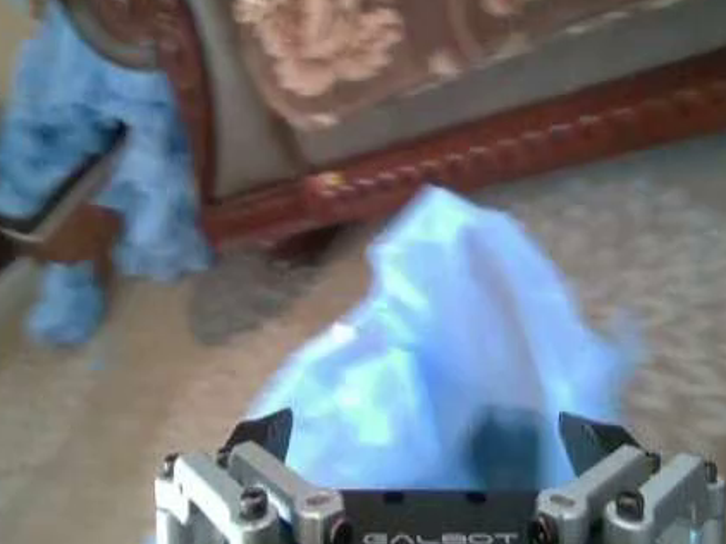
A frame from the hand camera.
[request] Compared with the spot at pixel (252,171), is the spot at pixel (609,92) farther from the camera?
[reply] No
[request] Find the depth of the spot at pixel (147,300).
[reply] 51.5 in
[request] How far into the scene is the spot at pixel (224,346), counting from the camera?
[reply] 42.4 in
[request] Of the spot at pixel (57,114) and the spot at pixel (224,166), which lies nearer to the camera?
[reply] The spot at pixel (224,166)
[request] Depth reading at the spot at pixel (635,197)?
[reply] 31.9 in
